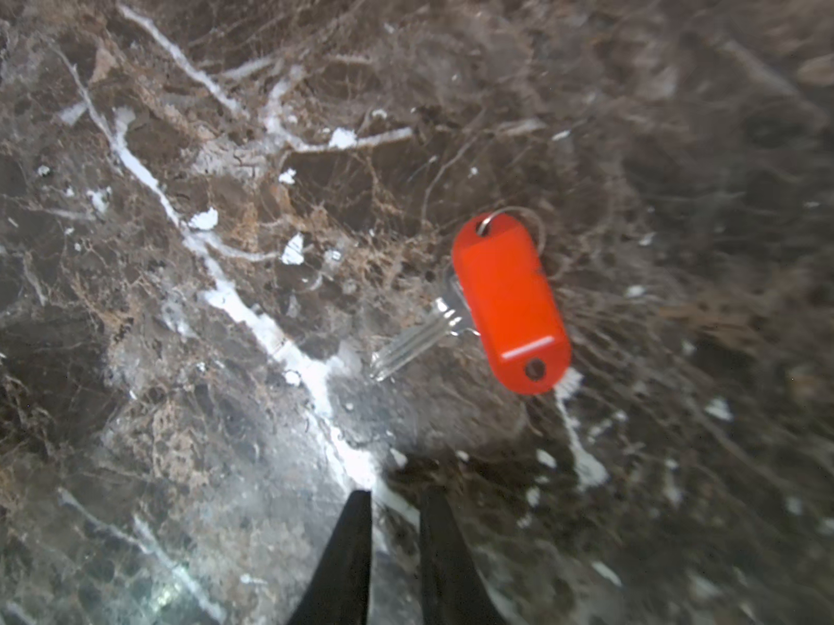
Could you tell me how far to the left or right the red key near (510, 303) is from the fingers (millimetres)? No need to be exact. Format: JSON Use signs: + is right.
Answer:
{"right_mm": 32}
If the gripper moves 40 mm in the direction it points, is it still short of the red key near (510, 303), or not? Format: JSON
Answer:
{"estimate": false}
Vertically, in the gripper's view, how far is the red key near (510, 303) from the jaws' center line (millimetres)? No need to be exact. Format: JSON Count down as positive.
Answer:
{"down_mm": -46}
